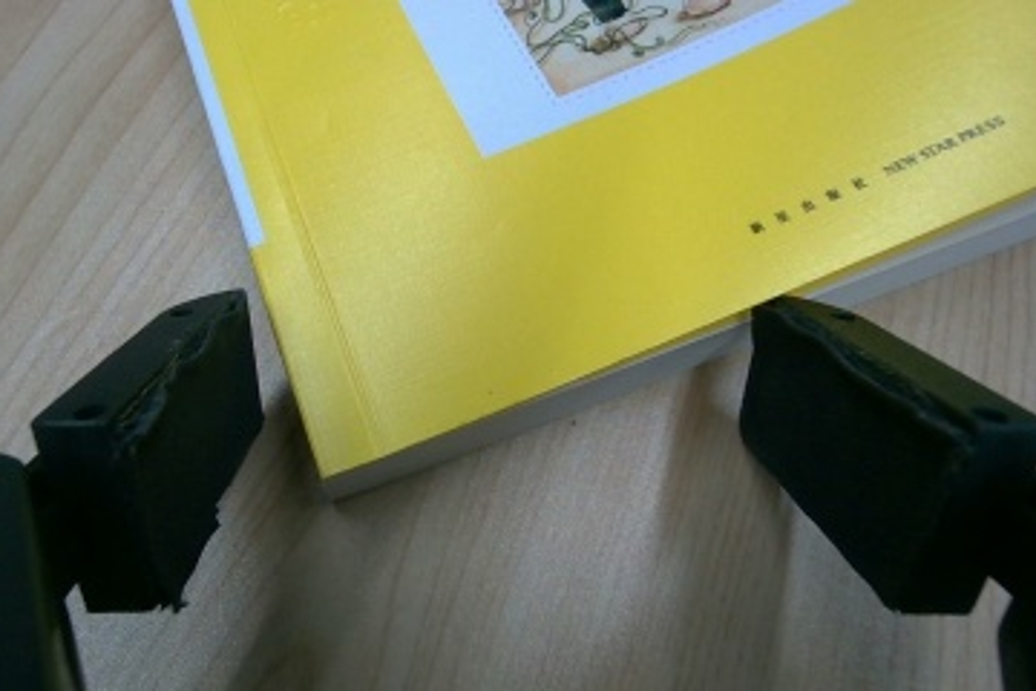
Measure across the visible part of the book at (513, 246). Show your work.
Physical size ≈ 13.2 cm
Edge pixels: (251, 246), (1000, 246)
Size in pixels = 1000 - 251 = 749 px
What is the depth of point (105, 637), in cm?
8.8
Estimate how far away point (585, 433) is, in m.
0.102
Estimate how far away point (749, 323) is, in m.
0.089
